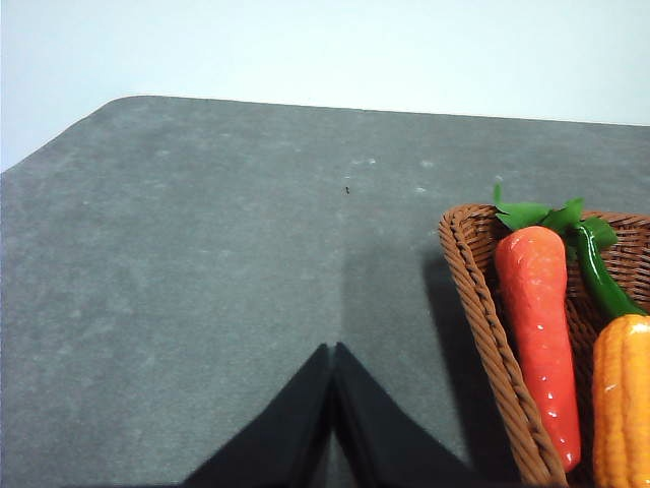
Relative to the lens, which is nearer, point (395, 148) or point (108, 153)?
point (108, 153)

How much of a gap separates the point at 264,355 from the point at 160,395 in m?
0.062

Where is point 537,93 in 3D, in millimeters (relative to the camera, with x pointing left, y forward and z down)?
(-305, 708, -229)

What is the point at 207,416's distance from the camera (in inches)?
9.69

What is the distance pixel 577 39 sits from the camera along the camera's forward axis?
2.186ft

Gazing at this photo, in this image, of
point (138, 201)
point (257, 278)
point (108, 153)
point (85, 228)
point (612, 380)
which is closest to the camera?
point (612, 380)

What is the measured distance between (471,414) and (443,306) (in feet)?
0.299

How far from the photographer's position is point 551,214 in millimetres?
314

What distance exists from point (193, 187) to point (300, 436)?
1.378ft

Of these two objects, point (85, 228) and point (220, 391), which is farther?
point (85, 228)

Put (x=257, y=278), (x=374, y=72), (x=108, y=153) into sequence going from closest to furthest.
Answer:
(x=257, y=278)
(x=108, y=153)
(x=374, y=72)

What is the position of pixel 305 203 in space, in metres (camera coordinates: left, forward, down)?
(0.032, 0.451, -0.039)

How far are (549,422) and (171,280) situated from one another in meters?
0.260

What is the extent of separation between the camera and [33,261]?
0.348 metres

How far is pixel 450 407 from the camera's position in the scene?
260mm

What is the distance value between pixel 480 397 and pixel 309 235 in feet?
0.651

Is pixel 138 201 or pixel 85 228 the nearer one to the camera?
pixel 85 228

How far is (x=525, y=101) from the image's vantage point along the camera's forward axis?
2.345ft

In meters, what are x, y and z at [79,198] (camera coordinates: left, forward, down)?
(0.240, 0.431, -0.041)

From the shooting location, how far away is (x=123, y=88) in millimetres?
705

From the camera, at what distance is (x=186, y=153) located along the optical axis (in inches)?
21.16

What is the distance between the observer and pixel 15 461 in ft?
0.714

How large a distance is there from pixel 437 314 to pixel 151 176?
0.328 meters
